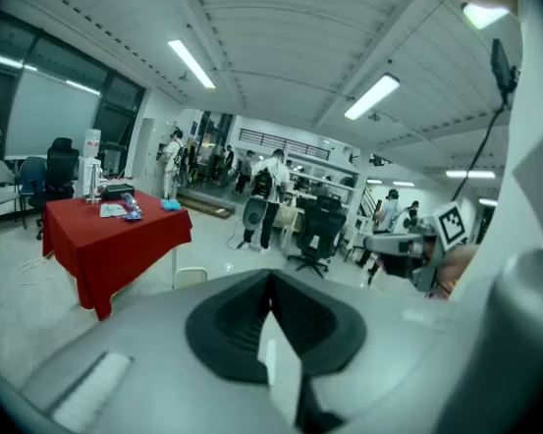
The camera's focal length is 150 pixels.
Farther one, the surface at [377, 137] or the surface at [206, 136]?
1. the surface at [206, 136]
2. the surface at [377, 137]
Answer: 1.
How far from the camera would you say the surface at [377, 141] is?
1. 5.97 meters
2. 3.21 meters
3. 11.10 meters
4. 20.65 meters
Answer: 2.
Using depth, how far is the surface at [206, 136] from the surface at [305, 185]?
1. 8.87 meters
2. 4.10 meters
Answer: 2.
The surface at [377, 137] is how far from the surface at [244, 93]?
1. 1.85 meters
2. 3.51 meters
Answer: 2.
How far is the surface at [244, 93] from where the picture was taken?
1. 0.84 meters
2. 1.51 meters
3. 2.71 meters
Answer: 3.
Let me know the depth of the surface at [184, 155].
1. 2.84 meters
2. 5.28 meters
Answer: 1.
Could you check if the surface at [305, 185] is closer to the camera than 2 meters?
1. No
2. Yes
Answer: 1.
